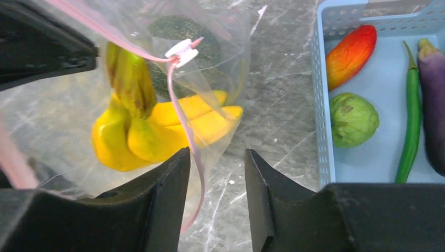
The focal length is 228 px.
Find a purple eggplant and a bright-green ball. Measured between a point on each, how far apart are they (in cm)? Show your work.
Purple eggplant: pixel (433, 100), depth ≈ 30.9 cm
Bright-green ball: pixel (353, 118), depth ≈ 27.9 cm
Gap across the image ≈ 13.0 cm
Depth gap = 30.9 − 27.9 = 3.0 cm
Distance = √(gap across the image² + depth gap²) = √(13.0² + 3.0²) = 13.3 cm
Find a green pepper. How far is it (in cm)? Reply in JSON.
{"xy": [410, 126], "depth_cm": 32.5}
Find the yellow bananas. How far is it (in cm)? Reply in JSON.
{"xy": [157, 131], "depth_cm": 21.8}
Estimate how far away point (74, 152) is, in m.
0.400
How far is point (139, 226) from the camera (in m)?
0.064
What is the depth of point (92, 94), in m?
0.414
